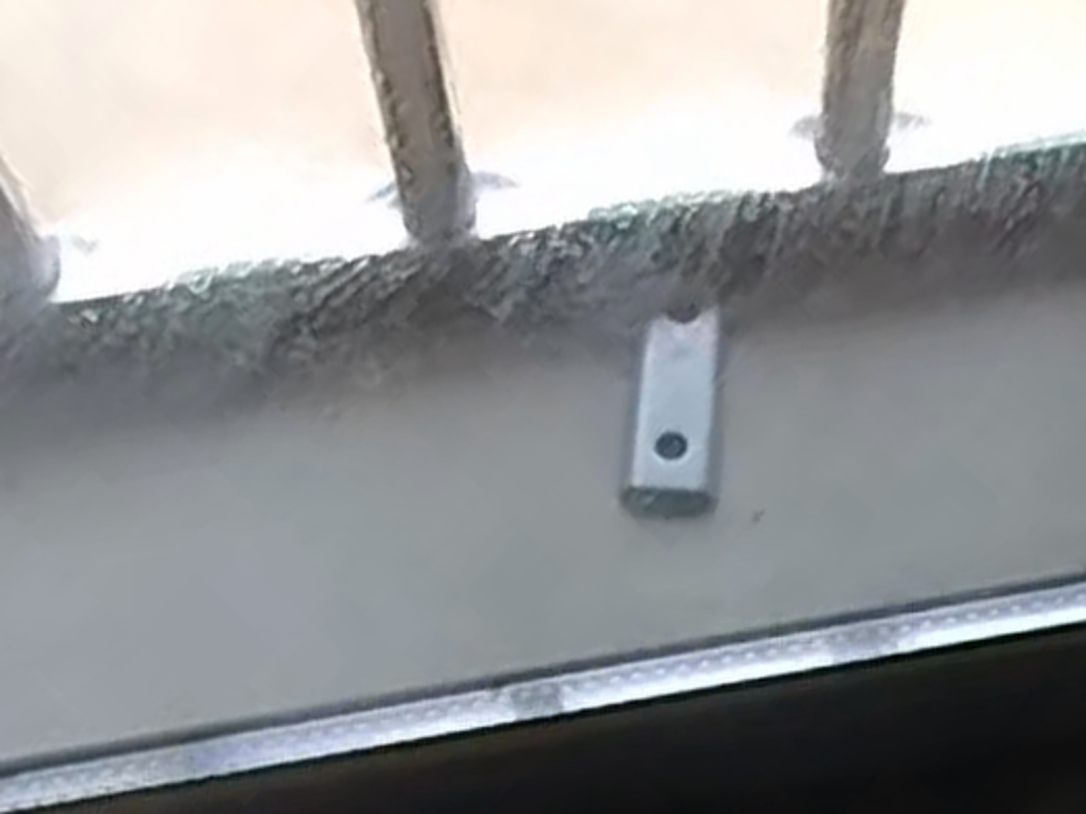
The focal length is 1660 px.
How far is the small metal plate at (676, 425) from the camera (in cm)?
49.1
